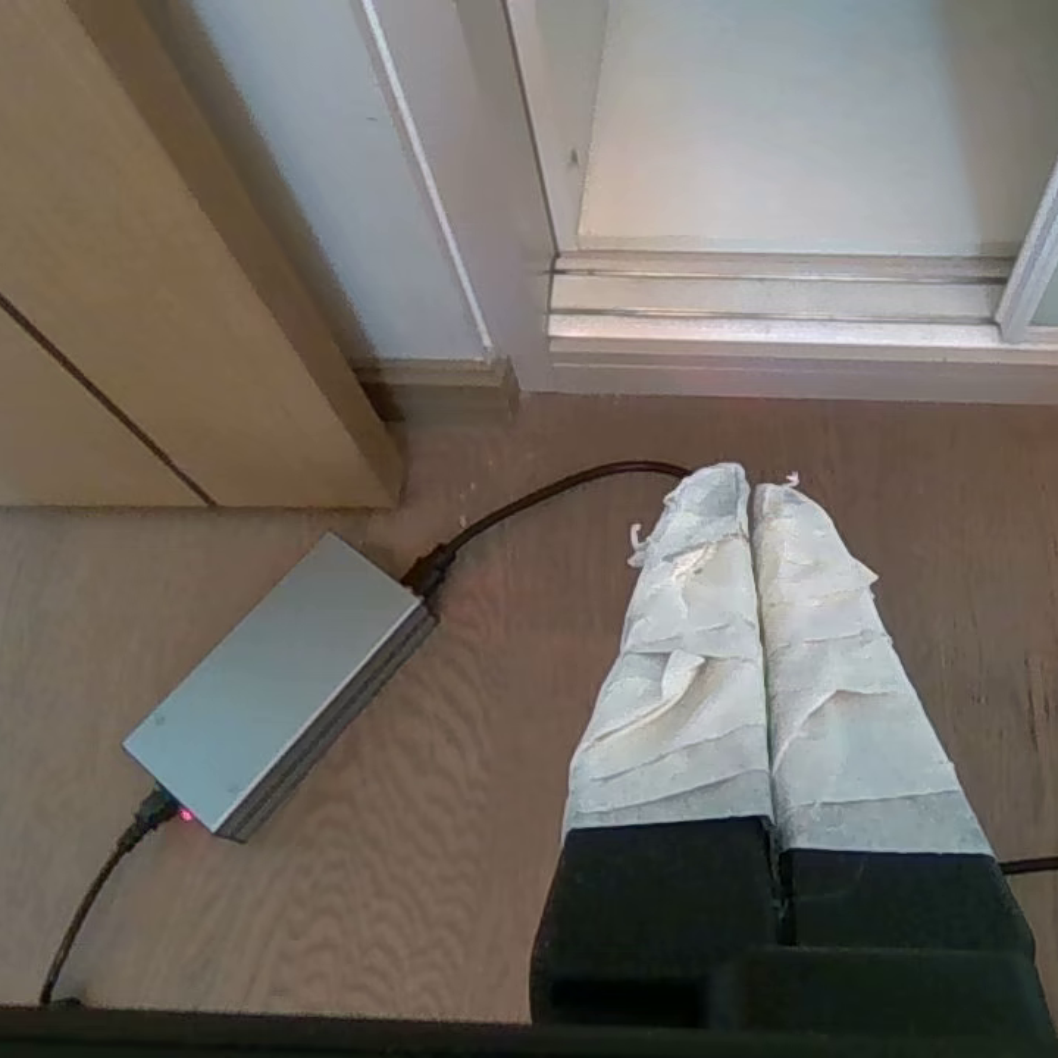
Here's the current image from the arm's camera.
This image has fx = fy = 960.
Looking at the picture, what's the actual width of the small grey box located at (240, 729)? Roughly is fine.
Answer:
0.11m
The small grey box located at (240, 729) is how far from the camera? Roughly is fine.
Answer:
0.67m
